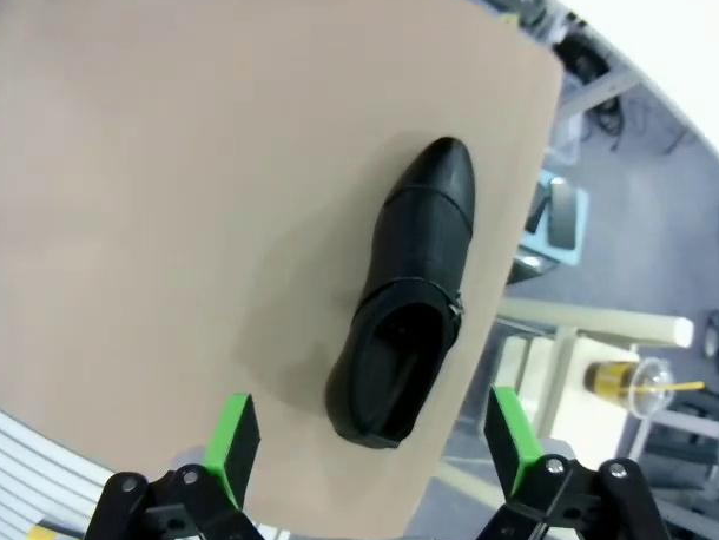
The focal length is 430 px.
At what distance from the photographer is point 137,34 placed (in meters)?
0.336

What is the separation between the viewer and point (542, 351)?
954mm

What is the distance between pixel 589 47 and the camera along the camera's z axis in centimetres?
153.5

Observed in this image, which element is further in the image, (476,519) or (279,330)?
(476,519)

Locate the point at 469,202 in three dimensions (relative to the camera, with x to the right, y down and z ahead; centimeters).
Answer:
(9.7, -6.0, 36.6)

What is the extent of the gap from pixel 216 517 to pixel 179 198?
314 mm

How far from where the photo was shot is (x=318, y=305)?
369 millimetres

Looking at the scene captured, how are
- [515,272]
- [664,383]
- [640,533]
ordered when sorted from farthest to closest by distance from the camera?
[515,272] → [664,383] → [640,533]

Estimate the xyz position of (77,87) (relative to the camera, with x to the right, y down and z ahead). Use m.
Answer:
(-0.271, -0.176, 0.322)

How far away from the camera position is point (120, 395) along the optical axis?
32.5 centimetres

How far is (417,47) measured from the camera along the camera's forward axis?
401mm

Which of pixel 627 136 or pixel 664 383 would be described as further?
pixel 627 136

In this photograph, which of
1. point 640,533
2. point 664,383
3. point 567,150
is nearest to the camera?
point 640,533

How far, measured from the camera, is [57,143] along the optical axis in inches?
12.49

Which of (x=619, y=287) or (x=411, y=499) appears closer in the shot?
(x=411, y=499)

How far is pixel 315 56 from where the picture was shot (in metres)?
0.376

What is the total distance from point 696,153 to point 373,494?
98.10 inches

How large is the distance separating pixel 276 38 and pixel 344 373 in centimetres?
31.2

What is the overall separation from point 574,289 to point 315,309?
4.666 feet

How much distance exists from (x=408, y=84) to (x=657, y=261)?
5.945ft

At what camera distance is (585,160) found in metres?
1.553

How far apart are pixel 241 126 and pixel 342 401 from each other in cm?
24.8

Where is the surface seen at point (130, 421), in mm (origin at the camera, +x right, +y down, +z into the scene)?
(-204, 133, 326)
